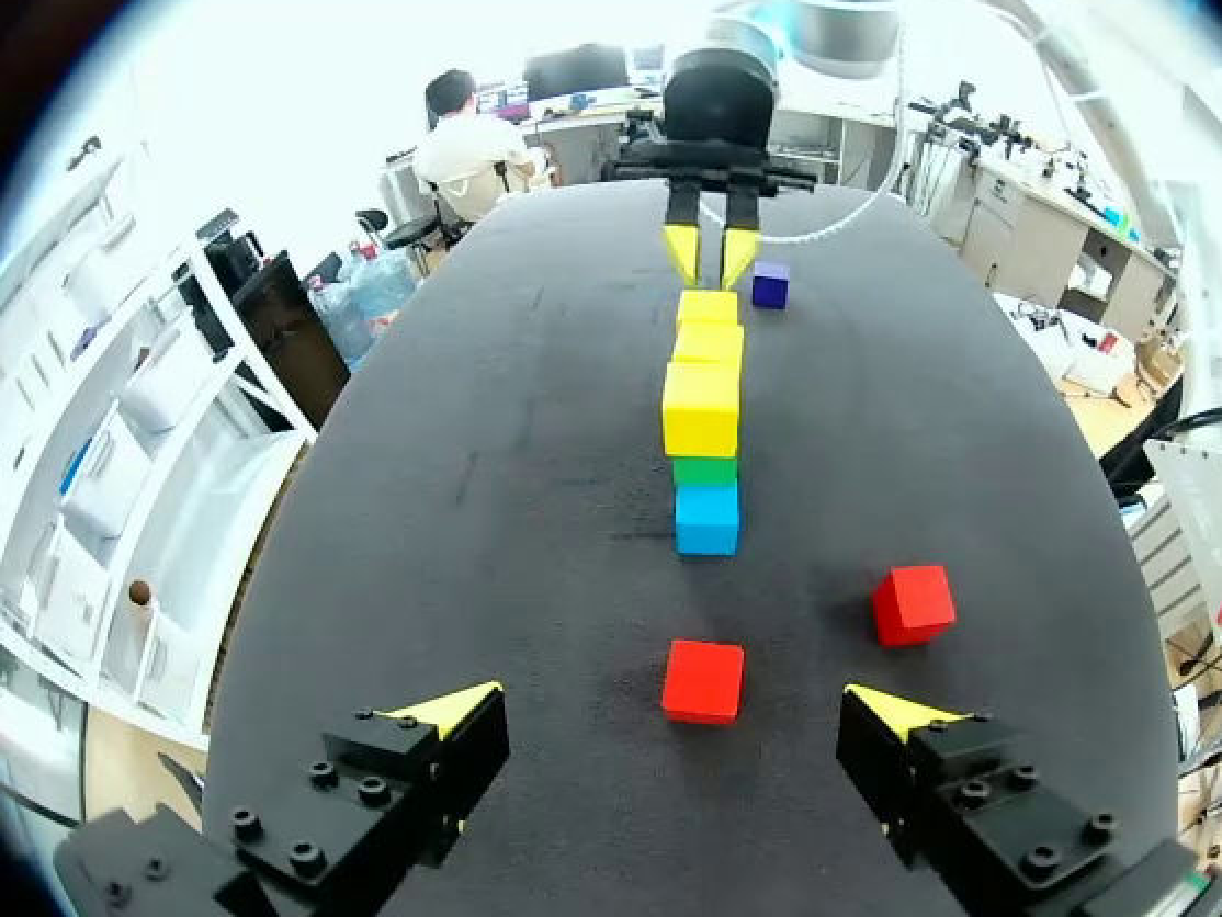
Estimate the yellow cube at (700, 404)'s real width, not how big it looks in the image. 2.9 centimeters
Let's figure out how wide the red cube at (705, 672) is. 3.1 centimeters
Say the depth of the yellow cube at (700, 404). 17.8 centimeters
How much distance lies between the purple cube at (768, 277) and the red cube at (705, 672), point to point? 32.0 centimeters
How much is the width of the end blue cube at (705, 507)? 2.9 centimeters
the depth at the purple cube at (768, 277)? 34.3 centimeters
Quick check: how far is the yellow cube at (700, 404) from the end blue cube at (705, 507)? 5.9 centimeters
